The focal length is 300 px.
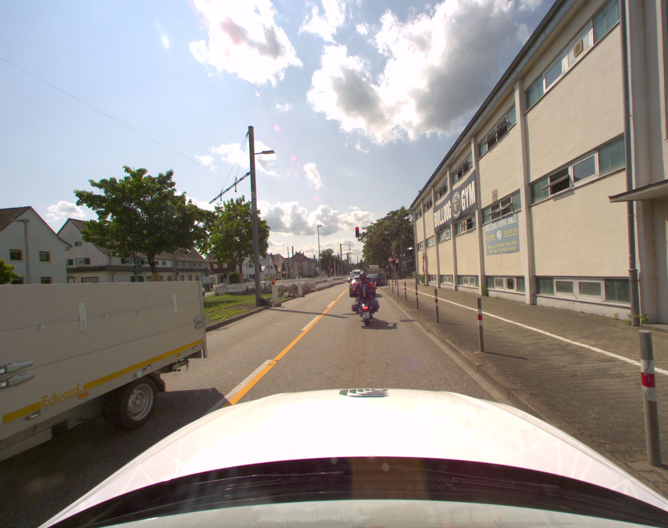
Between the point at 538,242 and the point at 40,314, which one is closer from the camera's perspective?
the point at 40,314

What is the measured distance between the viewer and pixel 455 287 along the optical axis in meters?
18.4

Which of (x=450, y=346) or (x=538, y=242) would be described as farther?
(x=538, y=242)

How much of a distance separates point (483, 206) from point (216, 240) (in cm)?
2912

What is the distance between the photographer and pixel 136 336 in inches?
130

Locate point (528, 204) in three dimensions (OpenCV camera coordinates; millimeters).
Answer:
(6842, -2047, 10015)

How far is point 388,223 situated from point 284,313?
53221 mm

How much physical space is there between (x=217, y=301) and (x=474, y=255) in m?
14.1

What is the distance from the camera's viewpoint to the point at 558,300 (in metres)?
8.62

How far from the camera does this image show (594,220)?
7.17 m

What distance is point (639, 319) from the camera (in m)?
5.69

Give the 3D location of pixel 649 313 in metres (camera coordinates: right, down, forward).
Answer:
(6.58, 1.02, 5.64)

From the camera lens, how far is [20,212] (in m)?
32.6

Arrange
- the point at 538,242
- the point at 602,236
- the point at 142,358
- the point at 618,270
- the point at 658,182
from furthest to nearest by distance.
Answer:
the point at 538,242
the point at 602,236
the point at 618,270
the point at 658,182
the point at 142,358

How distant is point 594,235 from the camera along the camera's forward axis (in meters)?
7.13

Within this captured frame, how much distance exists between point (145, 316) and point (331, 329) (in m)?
5.61

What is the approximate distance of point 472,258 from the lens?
1576 cm

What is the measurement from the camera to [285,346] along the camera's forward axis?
6.73 metres

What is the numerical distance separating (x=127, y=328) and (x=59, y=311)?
2.35 feet

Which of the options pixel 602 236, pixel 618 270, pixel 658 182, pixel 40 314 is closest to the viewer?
pixel 40 314

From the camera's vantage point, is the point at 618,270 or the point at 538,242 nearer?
the point at 618,270

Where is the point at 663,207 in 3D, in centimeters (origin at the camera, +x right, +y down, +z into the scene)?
(655, -110, 542)

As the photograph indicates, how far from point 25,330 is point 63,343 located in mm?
337
